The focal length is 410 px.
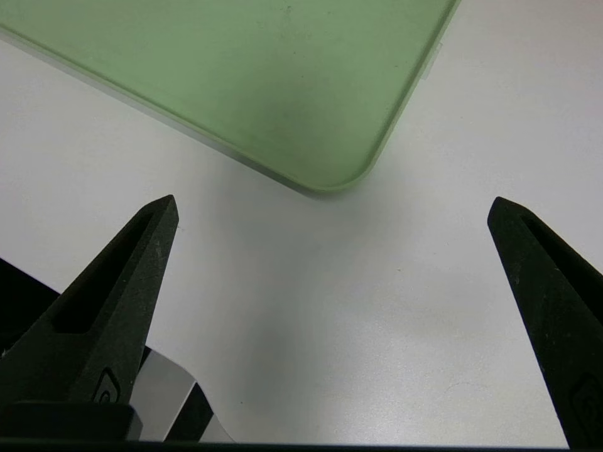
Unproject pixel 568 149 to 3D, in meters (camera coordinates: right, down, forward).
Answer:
(0.181, -0.052, 0.278)

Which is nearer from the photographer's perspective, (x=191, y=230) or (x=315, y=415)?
(x=315, y=415)

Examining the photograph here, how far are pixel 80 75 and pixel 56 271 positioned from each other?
0.477 ft

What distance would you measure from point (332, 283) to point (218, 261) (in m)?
0.078

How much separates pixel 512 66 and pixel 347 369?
0.785 feet

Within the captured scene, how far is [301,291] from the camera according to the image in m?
0.270

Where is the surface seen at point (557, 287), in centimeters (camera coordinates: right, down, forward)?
(5.3, 1.3, 8.4)

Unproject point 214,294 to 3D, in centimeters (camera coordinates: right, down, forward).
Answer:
(-5.9, 4.6, 27.3)

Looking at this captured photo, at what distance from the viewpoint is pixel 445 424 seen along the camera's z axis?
25.4 cm

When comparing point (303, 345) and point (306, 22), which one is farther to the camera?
point (306, 22)

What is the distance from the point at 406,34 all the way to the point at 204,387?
28.1 centimetres

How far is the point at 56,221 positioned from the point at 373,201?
223mm

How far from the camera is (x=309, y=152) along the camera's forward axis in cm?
28.3

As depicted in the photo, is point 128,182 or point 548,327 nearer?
point 548,327

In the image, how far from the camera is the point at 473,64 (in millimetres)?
290

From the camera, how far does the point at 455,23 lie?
295 millimetres

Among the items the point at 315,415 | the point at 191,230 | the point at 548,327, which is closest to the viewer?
the point at 548,327

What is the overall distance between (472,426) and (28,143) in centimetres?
36.1

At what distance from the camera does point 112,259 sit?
92mm

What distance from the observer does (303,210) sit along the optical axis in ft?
0.914

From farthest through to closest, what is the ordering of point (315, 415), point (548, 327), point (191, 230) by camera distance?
point (191, 230)
point (315, 415)
point (548, 327)

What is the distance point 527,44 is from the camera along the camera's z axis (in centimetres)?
29.0

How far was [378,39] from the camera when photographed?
0.293 metres
